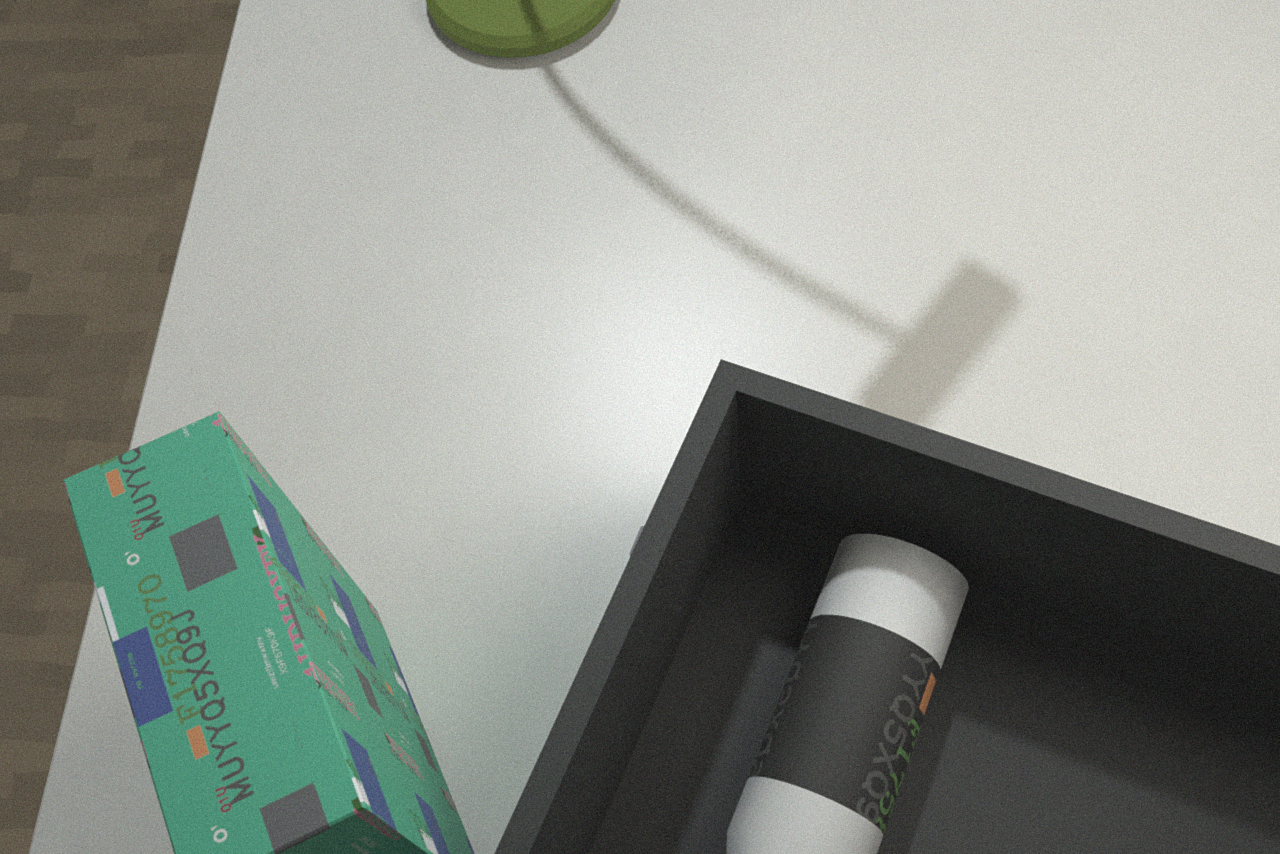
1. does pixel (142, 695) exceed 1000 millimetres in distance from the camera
No.
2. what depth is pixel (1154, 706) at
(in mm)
604 millimetres from the camera.
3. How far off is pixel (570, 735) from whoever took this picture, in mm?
Looks like 501 millimetres.
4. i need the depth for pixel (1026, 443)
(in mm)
Around 668 millimetres.
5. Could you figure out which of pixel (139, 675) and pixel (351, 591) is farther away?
Pixel (351, 591) is the farther one.
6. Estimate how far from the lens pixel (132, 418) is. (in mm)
Roughly 1582 millimetres from the viewpoint.
